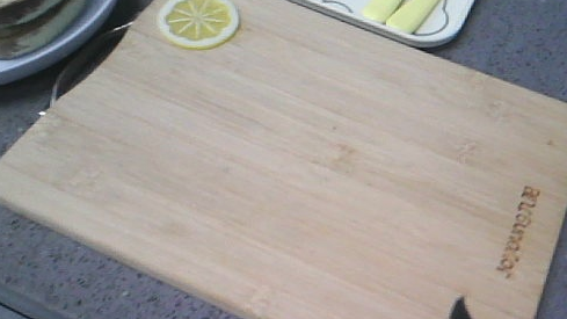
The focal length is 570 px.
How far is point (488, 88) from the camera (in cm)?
40.4
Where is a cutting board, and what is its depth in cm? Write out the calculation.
Location: (331, 181)
Opposite edges: (98, 68), (546, 275)
Apparent span = sqrt((546 - 98)^2 + (275 - 68)^2) = 494 px
True span: about 31.9 cm
Distance from the camera = focal length * true span / apparent span = 570 * 31.9 / 494 = 36.8 cm
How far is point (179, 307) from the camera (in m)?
0.326
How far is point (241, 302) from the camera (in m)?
0.313
